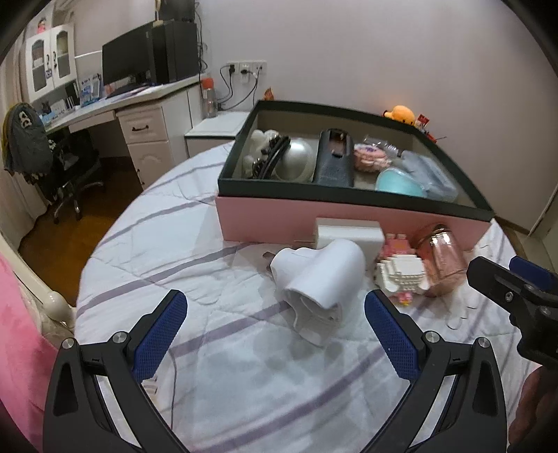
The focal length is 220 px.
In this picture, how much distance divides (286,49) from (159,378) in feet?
4.554

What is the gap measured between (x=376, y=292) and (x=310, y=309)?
4.3cm

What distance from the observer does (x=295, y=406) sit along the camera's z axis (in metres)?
0.091

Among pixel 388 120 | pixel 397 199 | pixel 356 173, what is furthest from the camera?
pixel 388 120

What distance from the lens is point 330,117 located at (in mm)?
304

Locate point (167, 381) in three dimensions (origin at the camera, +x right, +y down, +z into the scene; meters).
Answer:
(-0.065, 0.093, 0.094)

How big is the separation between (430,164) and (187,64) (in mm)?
1258

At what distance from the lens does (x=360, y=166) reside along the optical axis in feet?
0.791

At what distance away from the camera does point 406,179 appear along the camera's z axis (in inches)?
7.20

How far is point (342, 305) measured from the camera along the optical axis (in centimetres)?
10.7

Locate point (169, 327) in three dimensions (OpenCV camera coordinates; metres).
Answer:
(-0.049, 0.046, 0.085)

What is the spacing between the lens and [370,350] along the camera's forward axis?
115 mm

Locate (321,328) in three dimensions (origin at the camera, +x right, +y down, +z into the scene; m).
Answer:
(0.031, 0.064, 0.126)

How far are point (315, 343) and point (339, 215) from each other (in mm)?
88

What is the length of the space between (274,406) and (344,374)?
0.046 metres

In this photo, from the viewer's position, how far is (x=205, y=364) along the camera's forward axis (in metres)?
0.106

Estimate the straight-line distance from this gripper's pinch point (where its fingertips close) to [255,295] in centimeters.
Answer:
2.0

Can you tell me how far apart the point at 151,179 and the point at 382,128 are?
1173 mm

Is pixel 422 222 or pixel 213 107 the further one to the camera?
pixel 213 107

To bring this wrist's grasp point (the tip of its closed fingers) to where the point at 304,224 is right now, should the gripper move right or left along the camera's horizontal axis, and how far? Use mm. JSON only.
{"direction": "right", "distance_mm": 23}

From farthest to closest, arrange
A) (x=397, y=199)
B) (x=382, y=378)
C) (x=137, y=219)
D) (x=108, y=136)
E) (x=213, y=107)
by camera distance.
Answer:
(x=108, y=136) > (x=213, y=107) > (x=137, y=219) > (x=397, y=199) > (x=382, y=378)

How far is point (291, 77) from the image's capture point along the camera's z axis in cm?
103.6

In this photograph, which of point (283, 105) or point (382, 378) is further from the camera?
point (283, 105)

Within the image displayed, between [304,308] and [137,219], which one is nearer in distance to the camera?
[304,308]

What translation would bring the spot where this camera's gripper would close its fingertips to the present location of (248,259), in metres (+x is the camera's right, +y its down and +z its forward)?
(-0.019, -0.012, 0.031)

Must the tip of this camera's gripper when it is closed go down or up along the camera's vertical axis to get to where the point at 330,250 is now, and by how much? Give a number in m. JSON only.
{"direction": "up", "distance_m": 0.022}

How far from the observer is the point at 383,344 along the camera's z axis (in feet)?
0.260
